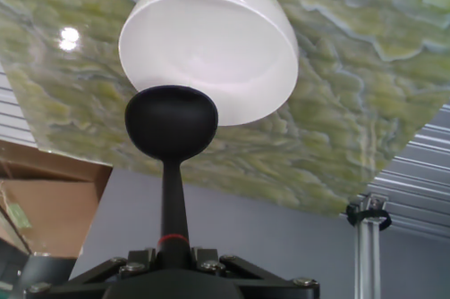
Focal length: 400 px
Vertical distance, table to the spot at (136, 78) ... 0.080 m.
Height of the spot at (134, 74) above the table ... 0.080 m.
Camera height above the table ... 0.376 m.
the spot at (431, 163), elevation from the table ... 0.000 m.
